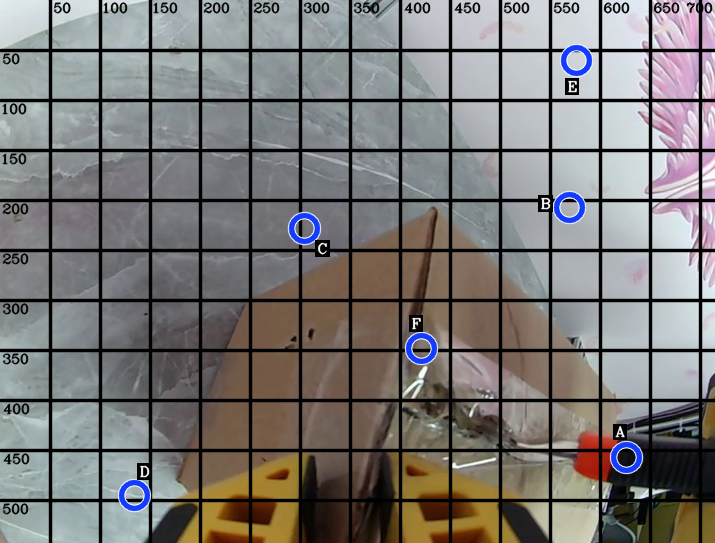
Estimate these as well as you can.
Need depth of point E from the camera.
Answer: 407 mm.
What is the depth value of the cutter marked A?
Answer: 67 mm.
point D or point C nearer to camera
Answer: Point D.
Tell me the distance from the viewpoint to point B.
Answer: 536 mm.
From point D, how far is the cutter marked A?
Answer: 238 mm.
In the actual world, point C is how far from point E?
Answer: 492 mm.
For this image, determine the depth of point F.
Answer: 107 mm.
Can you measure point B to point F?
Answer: 570 mm.
